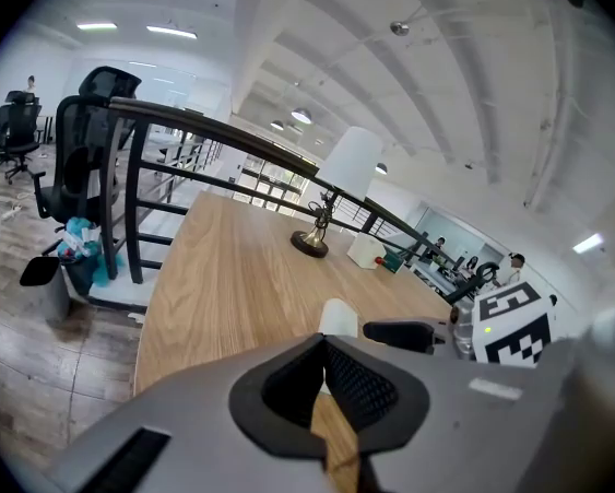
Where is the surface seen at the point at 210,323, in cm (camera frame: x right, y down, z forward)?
(-12.5, 9.6, 18.3)

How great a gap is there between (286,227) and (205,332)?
0.469 metres

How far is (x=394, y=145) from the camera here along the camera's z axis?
4.656m

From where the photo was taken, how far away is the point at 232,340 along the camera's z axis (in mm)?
177

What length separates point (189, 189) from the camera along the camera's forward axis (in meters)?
2.250

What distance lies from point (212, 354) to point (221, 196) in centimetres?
58.8

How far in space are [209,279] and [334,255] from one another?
43.1 centimetres

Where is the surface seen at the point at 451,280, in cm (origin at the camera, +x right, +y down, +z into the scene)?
(175.7, 40.1, 157.9)

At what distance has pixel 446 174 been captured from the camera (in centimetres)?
391.2

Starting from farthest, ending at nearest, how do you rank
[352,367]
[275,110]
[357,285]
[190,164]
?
[275,110] > [190,164] > [357,285] > [352,367]

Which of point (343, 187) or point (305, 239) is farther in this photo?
point (305, 239)

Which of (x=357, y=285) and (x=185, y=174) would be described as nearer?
(x=357, y=285)

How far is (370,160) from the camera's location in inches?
15.76

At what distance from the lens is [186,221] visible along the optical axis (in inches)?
13.78

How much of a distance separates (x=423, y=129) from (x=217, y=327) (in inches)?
210.45

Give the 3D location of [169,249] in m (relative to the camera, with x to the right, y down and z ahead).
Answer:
(-0.248, 0.004, 0.252)

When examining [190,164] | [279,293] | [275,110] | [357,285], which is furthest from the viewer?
[275,110]

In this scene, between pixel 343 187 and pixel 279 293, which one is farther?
pixel 343 187

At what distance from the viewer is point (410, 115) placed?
3.029 meters

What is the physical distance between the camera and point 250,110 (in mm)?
4599

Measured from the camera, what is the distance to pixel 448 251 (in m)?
4.441

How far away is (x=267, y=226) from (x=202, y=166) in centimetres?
399.4

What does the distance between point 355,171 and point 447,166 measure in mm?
5864
